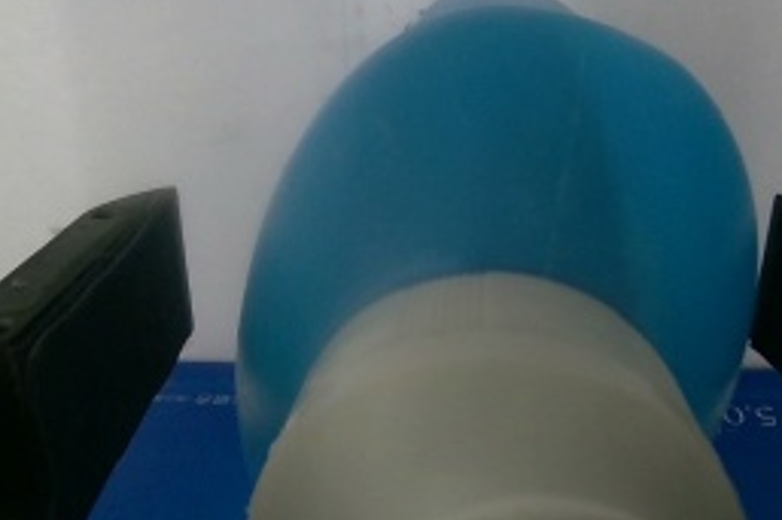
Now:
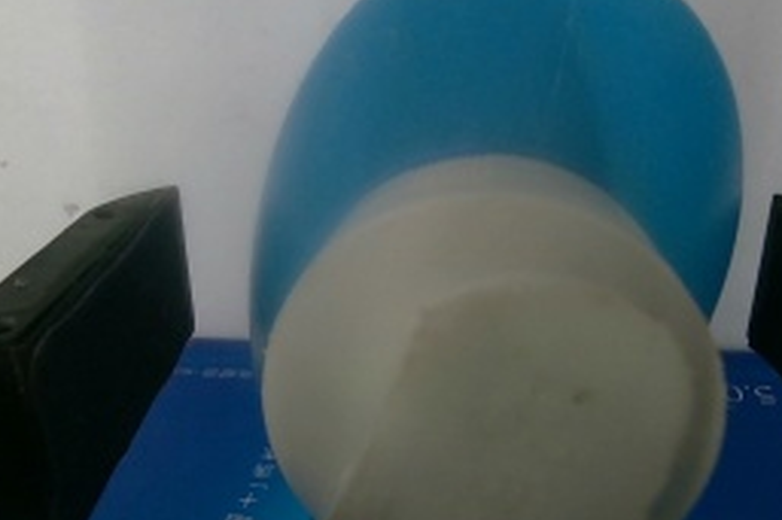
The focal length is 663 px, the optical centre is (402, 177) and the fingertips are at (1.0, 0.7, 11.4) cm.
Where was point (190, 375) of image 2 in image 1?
[180, 402]
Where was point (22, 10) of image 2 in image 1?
[3, 31]
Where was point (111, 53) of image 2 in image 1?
[96, 72]
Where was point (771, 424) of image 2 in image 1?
[775, 444]
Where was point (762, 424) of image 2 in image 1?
[766, 445]
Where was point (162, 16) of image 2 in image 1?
[149, 35]
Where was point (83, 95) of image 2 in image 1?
[68, 116]
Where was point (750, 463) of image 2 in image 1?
[755, 485]
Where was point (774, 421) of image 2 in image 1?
[777, 440]
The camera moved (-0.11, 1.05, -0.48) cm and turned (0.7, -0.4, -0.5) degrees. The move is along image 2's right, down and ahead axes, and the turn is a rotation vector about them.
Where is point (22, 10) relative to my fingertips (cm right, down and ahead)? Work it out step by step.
In image 1: (3, 31)
Lens distortion: small
Without the rotation = (3, 31) rotated by (-0.7, 0.4, 0.5) degrees = (12, 37)
Shift in y = 37 - 10 = 27 px
Pixels from centre = 37 - 177 = -140 px
Depth = (focal length × move down - pixels from centre × move ahead) / shift = (663 × 1.05 - (-140) × (-0.48)) / 27 = (696.15 - 67.2) / 27 = 628.95 / 27 = 23.3 cm
Right of the camera = (x - centre x) × depth / focal length = (22 - 402) × 23.3 / 663 = -13.4 cm
Down from the camera = (y - centre y) × depth / focal length = (10 - 177) × 23.3 / 663 = -5.9 cm
From the fingertips = (right, down, depth) - fingertips = (-13.4, -5.9, 23.3) - (1.0, 0.7, 11.4) = (-14.4, -6.6, 11.9) cm
Between the fingers? no
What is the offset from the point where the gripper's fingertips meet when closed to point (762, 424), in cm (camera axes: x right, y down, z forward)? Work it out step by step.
In image 1: (766, 445)
Lens distortion: small
Without the rotation = (766, 445) rotated by (-0.7, 0.4, 0.5) degrees = (772, 459)
Shift in y = 459 - 424 = 35 px
Pixels from centre = 459 - 177 = 282 px
Depth = (focal length × move down - pixels from centre × move ahead) / shift = (663 × 1.05 - 282 × (-0.48)) / 35 = (696.15 - (-135.36)) / 35 = 831.51 / 35 = 23.8 cm
Right of the camera = (x - centre x) × depth / focal length = (762 - 402) × 23.8 / 663 = 12.9 cm
Down from the camera = (y - centre y) × depth / focal length = (424 - 177) × 23.8 / 663 = 8.9 cm
From the fingertips = (right, down, depth) - fingertips = (12.9, 8.9, 23.8) - (1.0, 0.7, 11.4) = (11.9, 8.2, 12.4) cm
Between the fingers? no
